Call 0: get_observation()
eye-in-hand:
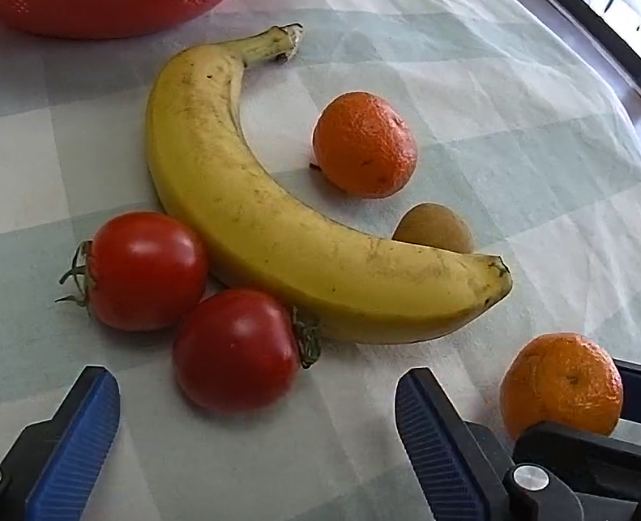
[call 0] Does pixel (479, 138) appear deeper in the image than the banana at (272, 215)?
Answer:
Yes.
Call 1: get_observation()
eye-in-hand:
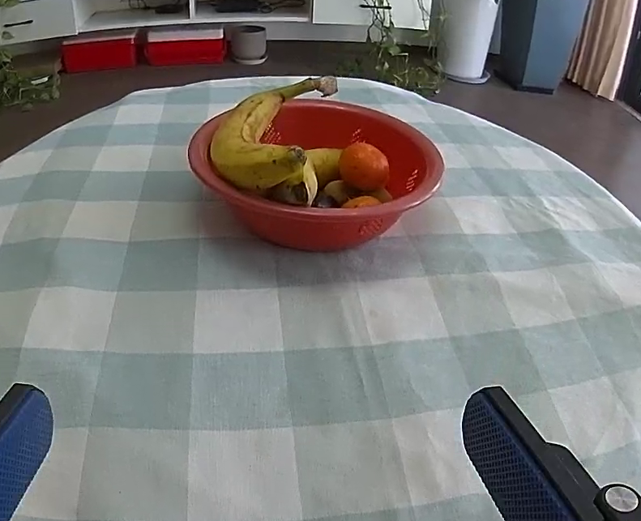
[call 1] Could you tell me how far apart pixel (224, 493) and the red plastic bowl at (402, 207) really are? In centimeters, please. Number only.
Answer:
20.3
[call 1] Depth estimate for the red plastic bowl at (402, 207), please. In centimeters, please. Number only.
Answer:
32.1
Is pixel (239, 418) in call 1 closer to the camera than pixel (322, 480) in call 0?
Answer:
No.
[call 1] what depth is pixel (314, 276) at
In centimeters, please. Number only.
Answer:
34.6
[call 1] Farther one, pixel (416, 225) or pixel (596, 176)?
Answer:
pixel (596, 176)
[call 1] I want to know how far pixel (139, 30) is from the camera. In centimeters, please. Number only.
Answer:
196.5
